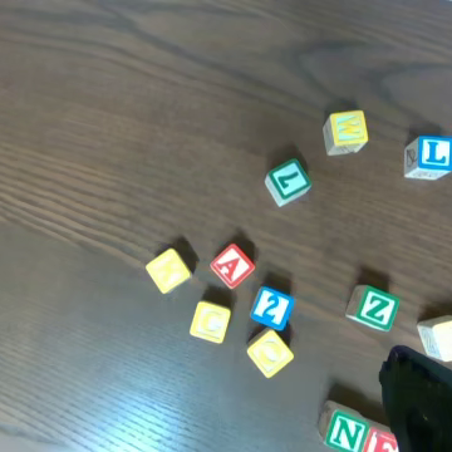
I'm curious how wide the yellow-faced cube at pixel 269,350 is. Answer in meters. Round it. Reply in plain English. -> The real-world width of the yellow-faced cube at pixel 269,350 is close to 0.03 m.
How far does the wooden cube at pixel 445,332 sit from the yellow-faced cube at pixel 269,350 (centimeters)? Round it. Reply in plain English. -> In the real scene, the yellow-faced cube at pixel 269,350 and the wooden cube at pixel 445,332 are separated by 14 cm, point to point.
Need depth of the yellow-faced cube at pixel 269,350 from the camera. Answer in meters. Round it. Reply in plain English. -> The range from the camera to the yellow-faced cube at pixel 269,350 is 0.35 m.
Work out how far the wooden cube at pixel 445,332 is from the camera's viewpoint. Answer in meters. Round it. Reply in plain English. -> Looking through the camera, the wooden cube at pixel 445,332 is about 0.33 m away.
